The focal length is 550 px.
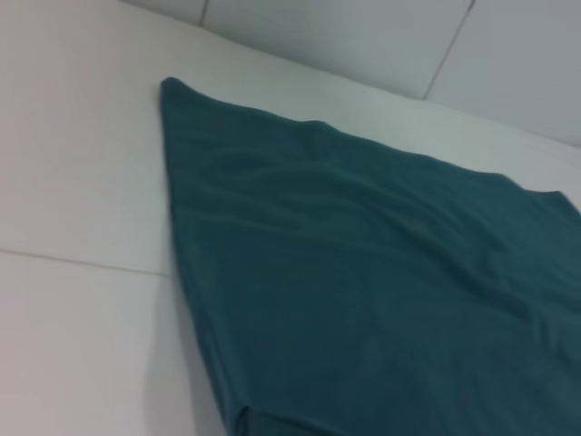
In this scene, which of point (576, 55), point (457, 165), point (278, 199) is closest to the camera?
point (278, 199)

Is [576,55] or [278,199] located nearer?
[278,199]

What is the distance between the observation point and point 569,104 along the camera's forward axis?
3.320 feet

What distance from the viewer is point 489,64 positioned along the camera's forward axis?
3.067 ft

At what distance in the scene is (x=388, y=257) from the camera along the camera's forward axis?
0.43 meters

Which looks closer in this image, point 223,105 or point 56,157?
point 56,157

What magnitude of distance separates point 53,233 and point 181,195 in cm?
10.0

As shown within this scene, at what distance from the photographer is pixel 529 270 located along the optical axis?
1.642 feet

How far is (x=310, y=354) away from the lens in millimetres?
305

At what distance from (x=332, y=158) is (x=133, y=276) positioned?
29.7 centimetres

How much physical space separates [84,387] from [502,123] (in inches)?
36.77

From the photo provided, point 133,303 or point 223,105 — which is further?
point 223,105

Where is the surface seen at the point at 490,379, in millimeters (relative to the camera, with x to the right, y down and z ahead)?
(127, 97, 345)

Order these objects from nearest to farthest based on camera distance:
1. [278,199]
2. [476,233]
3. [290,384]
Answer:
1. [290,384]
2. [278,199]
3. [476,233]

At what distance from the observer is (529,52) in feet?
3.08

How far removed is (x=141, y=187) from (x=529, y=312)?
0.31m

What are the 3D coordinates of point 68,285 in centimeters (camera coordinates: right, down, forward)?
(-11.1, 3.3, 28.8)

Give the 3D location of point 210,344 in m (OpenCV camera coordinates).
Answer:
(-0.038, 0.062, 0.281)

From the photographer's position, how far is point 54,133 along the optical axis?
1.358 feet

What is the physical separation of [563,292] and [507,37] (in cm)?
57.9

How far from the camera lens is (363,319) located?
0.35 metres

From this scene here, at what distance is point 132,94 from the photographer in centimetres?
52.4

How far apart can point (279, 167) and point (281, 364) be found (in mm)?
240
